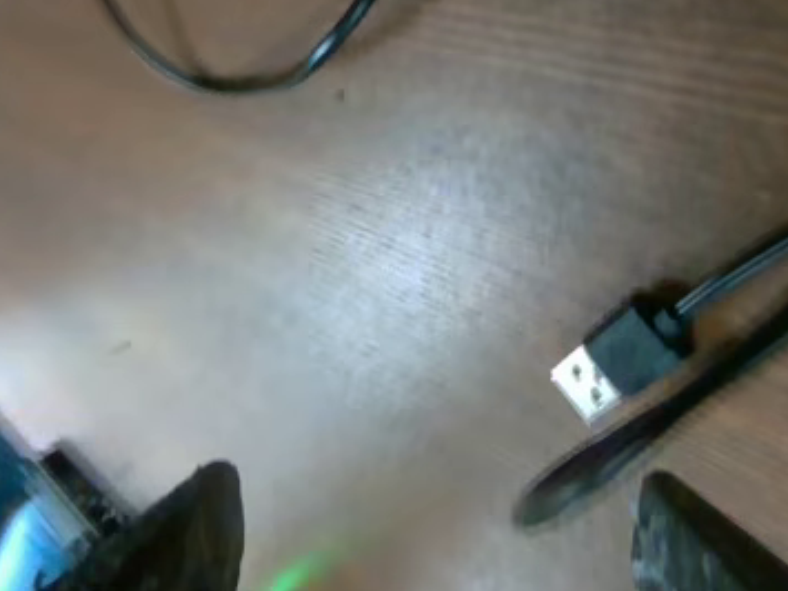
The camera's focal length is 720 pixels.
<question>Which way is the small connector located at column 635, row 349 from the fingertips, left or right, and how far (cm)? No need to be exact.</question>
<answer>I'd say 3 cm right.</answer>
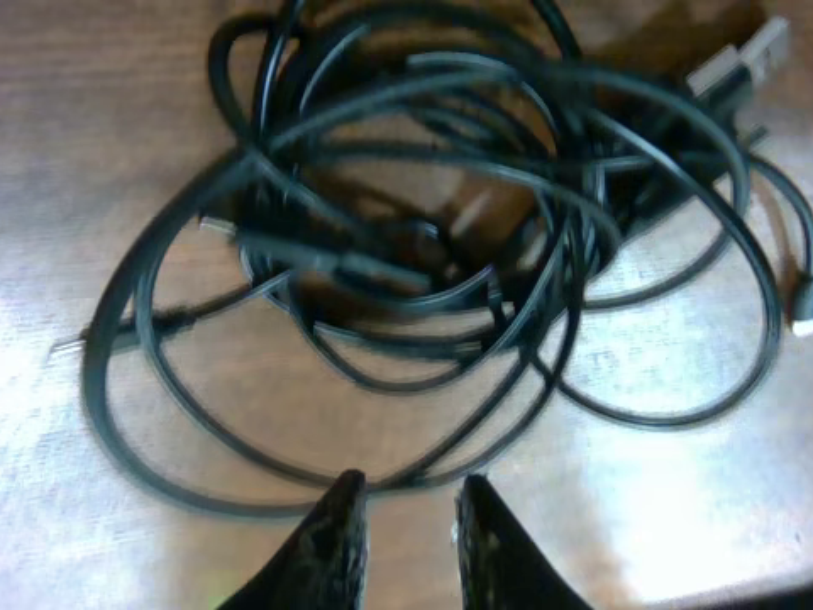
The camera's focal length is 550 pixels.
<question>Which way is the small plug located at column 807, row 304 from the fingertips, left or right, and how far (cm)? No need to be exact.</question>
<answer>I'd say 13 cm right.</answer>
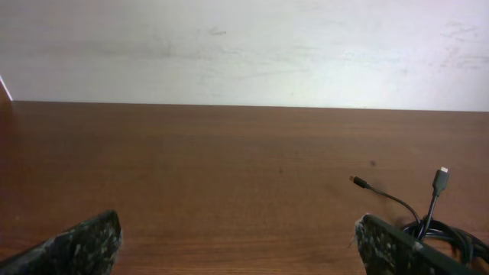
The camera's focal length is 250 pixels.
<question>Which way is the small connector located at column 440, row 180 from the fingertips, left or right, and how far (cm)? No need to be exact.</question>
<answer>I'd say 24 cm right.</answer>
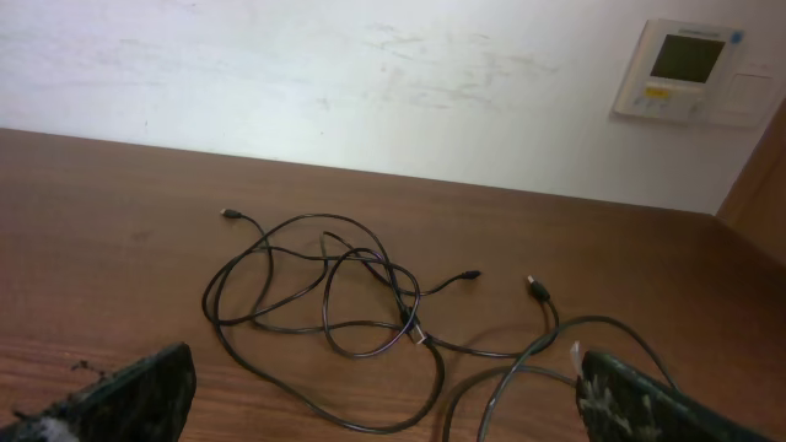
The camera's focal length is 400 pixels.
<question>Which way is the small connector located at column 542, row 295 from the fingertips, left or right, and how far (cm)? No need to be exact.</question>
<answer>I'd say 15 cm right.</answer>
